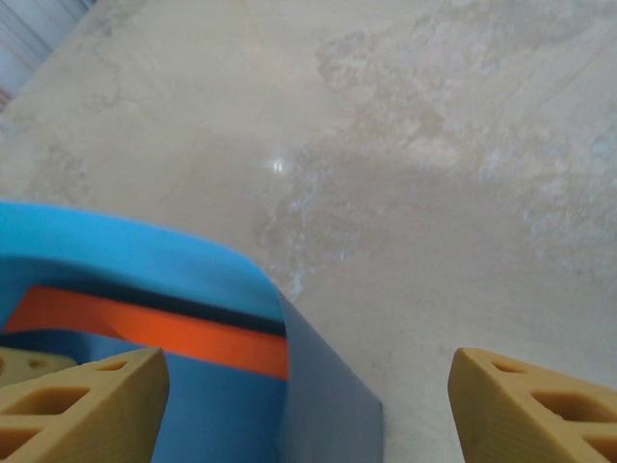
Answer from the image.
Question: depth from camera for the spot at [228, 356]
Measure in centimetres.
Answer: roughly 13.2 cm

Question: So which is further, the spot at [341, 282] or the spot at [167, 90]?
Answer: the spot at [167, 90]

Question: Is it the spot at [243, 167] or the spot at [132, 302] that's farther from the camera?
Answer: the spot at [243, 167]

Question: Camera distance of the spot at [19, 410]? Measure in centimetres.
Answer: roughly 6.7 cm

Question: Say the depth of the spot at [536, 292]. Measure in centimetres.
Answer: roughly 24.7 cm

